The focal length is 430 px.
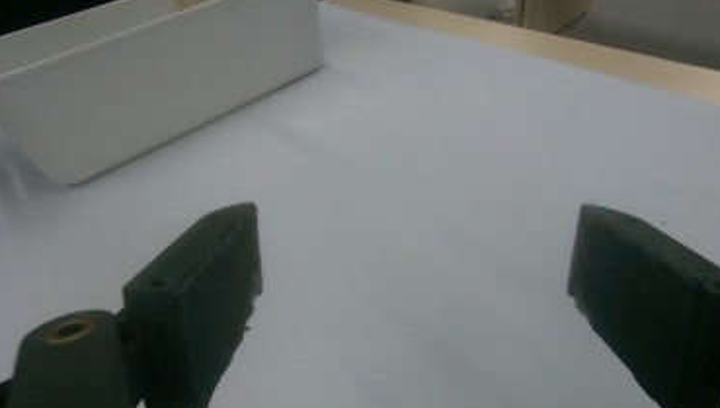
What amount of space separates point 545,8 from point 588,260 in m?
2.042

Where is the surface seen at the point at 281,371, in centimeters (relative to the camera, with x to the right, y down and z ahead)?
(-3.7, 7.9, 20.2)

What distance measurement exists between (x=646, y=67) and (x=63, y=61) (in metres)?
0.482

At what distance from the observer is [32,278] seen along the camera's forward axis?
275mm

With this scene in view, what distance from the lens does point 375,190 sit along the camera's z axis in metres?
0.286

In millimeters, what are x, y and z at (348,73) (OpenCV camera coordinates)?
(-11, -128, 415)

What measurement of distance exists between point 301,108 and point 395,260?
195 millimetres

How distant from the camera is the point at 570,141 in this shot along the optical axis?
0.957ft

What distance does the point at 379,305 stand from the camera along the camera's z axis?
0.220 meters

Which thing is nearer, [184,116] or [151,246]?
[151,246]

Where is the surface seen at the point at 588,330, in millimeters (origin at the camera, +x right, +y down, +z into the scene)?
(105, 58, 191)

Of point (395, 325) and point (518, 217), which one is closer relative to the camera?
point (395, 325)

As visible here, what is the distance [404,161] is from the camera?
304mm

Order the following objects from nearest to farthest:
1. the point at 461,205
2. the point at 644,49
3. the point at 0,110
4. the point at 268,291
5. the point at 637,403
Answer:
1. the point at 637,403
2. the point at 268,291
3. the point at 461,205
4. the point at 0,110
5. the point at 644,49

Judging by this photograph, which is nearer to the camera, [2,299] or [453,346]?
[453,346]

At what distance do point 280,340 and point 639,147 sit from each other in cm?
25.9

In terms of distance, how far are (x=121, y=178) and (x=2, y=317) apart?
122 millimetres

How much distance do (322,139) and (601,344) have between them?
0.771 ft

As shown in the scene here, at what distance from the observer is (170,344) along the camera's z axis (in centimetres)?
6.6

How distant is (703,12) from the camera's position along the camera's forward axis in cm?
187.1

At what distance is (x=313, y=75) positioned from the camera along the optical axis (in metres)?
0.423

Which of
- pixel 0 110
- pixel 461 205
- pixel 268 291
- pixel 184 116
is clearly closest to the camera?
pixel 268 291

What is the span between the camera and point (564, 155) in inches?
11.12
